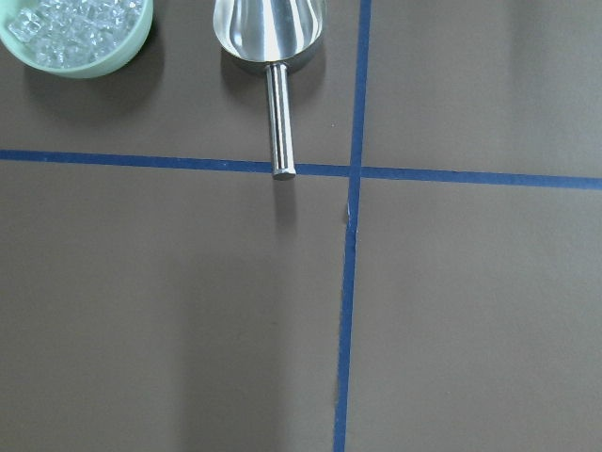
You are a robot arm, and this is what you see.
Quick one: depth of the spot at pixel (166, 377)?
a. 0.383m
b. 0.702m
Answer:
a.
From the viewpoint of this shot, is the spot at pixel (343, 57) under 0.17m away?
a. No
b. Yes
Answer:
a.
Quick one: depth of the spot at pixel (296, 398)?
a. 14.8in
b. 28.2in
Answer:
a.
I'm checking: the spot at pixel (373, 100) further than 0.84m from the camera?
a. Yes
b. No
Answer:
b.
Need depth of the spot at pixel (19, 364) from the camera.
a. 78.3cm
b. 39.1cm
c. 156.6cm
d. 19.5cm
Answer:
b.
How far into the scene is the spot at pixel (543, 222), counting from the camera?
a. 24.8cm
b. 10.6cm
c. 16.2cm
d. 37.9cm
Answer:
d.
